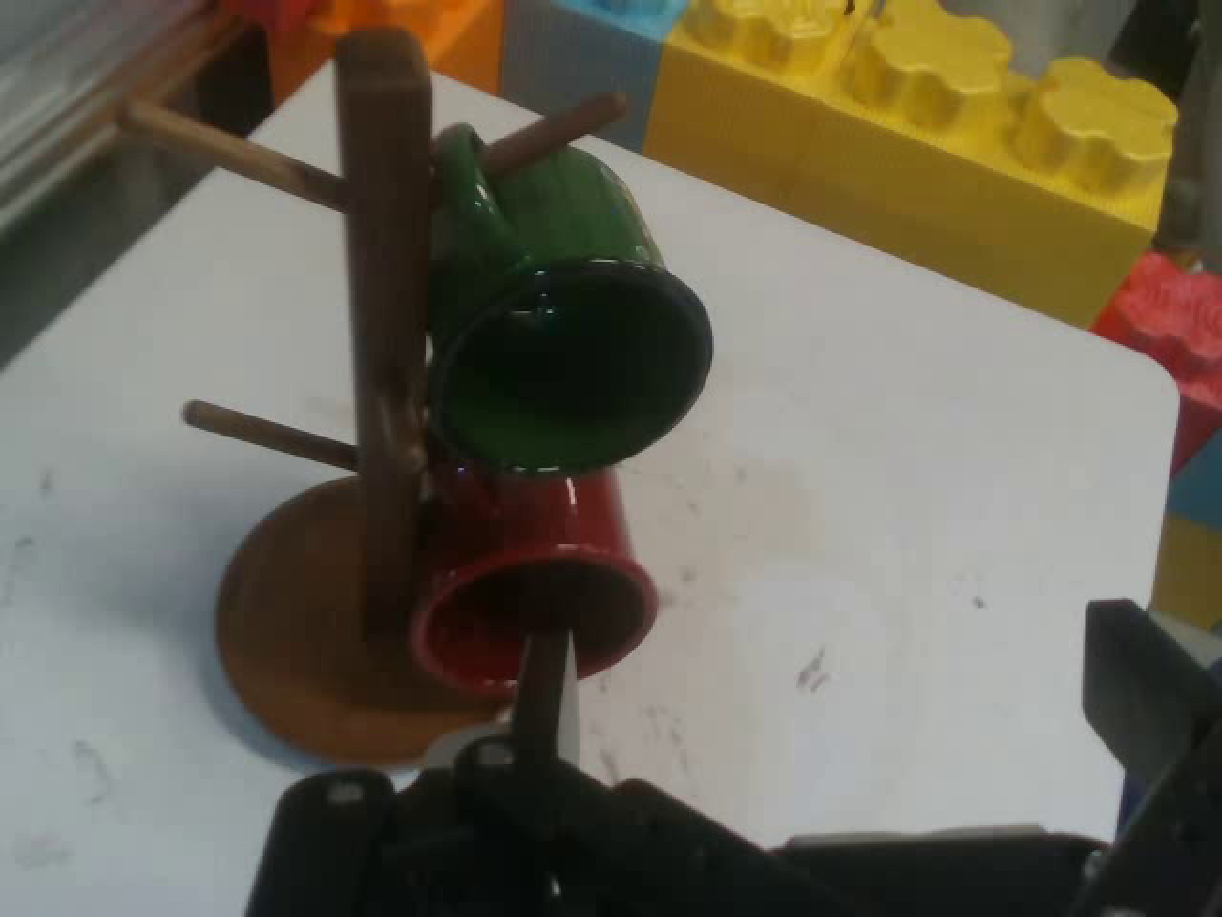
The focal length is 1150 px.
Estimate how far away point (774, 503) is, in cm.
60.2
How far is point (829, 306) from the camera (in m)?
0.69
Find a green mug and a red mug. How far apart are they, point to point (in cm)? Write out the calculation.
Green mug: pixel (569, 344), depth ≈ 40.8 cm
Red mug: pixel (524, 553), depth ≈ 41.9 cm
Offset across the image ≈ 7.7 cm
Depth offset = 41.9 - 40.8 = 1.1 cm
Straight-line distance = √(offset across the image² + depth offset²) = √(7.7² + 1.1²) = 7.8 cm
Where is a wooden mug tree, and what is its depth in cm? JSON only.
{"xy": [316, 600], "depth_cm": 51.5}
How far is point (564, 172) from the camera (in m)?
0.37
